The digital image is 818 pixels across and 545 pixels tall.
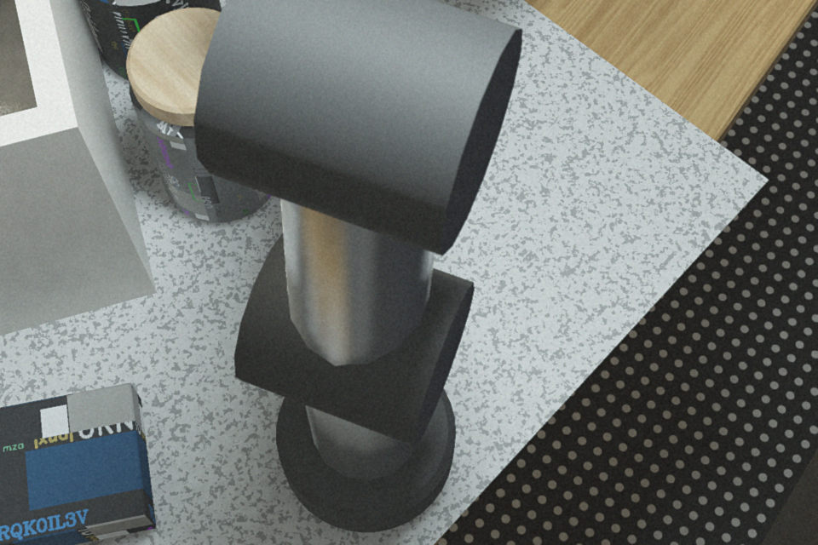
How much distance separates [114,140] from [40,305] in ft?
0.322

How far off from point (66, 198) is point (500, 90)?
26.6cm

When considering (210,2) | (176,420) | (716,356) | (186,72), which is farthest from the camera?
(716,356)

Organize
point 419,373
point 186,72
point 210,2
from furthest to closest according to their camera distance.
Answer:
point 210,2
point 186,72
point 419,373

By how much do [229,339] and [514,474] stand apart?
91.2cm

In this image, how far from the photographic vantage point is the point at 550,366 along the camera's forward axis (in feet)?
2.018

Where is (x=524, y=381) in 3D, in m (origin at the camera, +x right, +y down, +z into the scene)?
(0.060, 0.057, 0.612)

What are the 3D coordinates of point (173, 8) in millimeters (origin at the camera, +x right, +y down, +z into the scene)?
(-126, -141, 624)

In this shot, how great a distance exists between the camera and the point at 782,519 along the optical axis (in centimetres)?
140.4

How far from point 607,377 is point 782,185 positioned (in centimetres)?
39.3

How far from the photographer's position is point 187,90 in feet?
1.801

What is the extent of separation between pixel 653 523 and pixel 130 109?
988 mm

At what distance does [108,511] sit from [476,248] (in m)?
0.237

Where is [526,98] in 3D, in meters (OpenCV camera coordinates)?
(0.069, -0.102, 0.684)

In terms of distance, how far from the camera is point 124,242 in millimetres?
572

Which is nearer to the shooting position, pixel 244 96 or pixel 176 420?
pixel 244 96

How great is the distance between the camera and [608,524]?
145.0cm

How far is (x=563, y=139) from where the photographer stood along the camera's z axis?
2.207 feet

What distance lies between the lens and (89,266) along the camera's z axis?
583mm

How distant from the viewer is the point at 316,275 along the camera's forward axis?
0.372 meters

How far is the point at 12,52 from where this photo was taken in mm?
692

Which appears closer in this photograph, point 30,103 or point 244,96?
point 244,96
